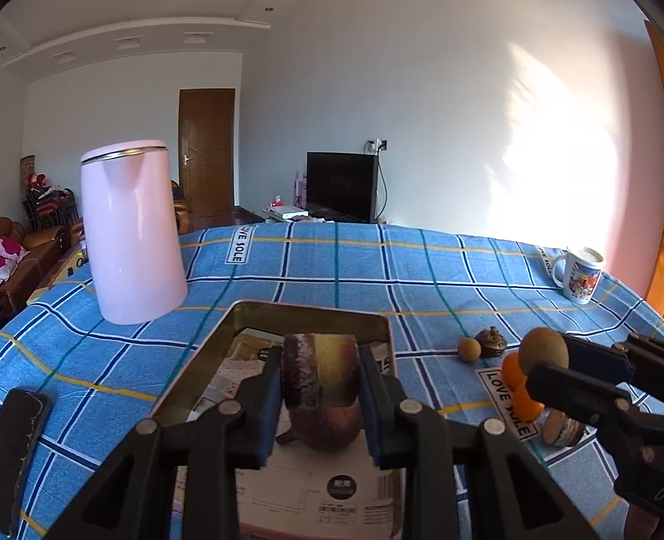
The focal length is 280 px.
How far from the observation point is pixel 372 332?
0.26 metres

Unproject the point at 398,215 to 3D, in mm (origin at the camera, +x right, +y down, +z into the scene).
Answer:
(423, -345, 1728)

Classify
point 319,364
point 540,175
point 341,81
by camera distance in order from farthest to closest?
point 341,81 > point 540,175 > point 319,364

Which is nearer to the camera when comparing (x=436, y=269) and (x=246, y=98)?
(x=436, y=269)

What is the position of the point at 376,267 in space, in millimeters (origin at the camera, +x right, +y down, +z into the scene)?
(69, -4, 432)

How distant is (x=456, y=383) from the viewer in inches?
9.04

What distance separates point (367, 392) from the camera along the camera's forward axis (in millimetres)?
88

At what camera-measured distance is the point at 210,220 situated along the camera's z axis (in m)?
3.94

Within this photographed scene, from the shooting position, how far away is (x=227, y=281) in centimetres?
39.0

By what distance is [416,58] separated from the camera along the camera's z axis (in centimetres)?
127.2

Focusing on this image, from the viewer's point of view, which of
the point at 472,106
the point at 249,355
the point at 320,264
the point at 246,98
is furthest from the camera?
the point at 246,98

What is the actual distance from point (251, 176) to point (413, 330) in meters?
3.88

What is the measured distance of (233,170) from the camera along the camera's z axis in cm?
409.6

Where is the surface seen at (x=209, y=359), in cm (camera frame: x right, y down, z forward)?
(-10.2, 7.4, 20.9)

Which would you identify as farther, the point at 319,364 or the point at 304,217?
the point at 304,217

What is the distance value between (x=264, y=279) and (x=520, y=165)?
4.115 feet

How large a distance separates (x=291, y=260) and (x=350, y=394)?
337 millimetres

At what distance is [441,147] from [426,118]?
0.672ft

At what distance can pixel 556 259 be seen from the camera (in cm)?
43.2

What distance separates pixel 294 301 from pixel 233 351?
0.395 feet

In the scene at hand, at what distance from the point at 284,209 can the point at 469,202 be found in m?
1.53

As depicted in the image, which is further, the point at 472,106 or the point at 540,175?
the point at 472,106

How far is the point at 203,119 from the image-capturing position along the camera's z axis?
3.48m
